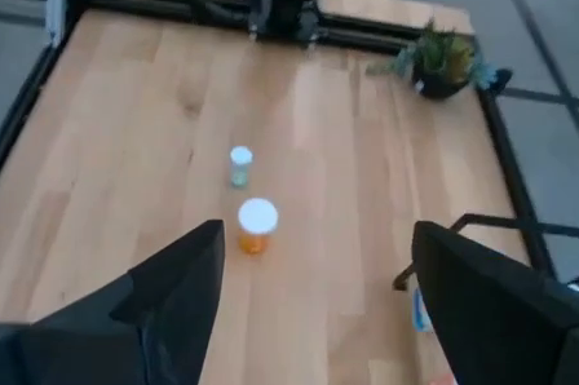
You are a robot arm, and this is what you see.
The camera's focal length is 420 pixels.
Sliding the white cap at x=259, y=212 over to the small bottle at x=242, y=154 would move it in the image in this vertical direction: up.
To avoid the white cap at x=259, y=212, the gripper should sidestep right.
With respect to the fingertips, the small bottle shows up on the left side of the frame.
